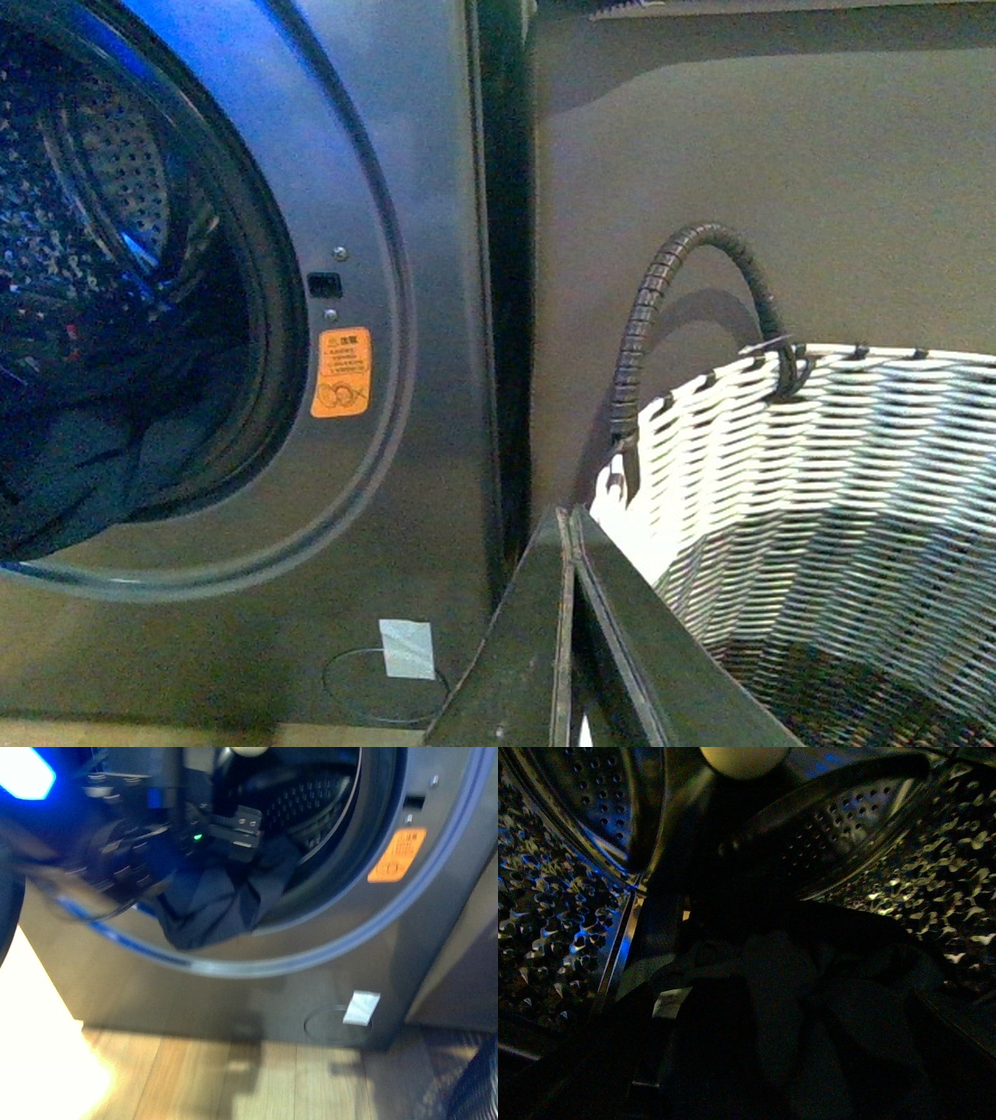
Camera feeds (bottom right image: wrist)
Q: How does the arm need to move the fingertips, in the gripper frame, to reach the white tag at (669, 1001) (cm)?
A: Left by 6.4 cm, then down by 8.2 cm, then forward by 8.9 cm
